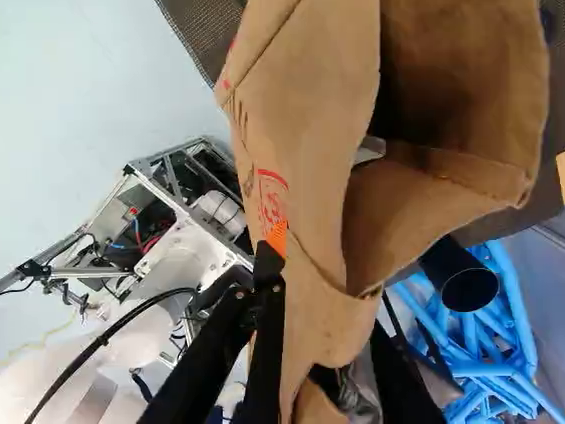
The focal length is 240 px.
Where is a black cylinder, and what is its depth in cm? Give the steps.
Position in the image: (467, 284)
Opposite edges: (441, 297), (474, 257)
Size in the image = √((474 - 441)² + (297 - 257)²) = 52 px
Actual size ≈ 8.1 cm
Depth = focal length · actual size / size in the image = 240 · 8.1 / 52 = 37.4 cm
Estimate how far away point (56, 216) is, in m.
1.245
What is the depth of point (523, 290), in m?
1.067
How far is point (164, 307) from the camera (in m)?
0.485
